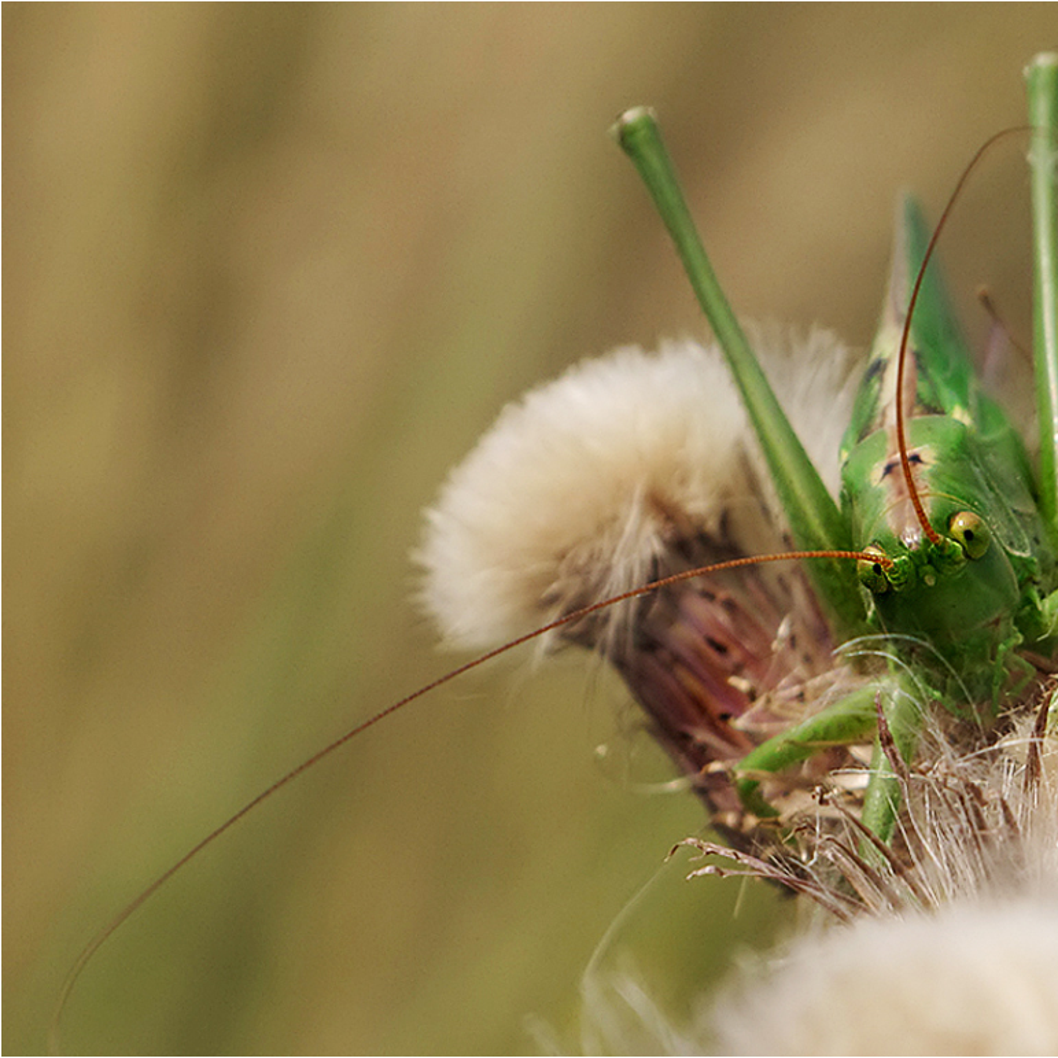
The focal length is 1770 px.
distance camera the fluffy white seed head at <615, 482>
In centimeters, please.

8.8

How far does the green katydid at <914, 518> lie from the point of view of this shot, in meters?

0.076

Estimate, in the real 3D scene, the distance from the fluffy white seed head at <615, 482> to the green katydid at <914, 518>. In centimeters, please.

1.8

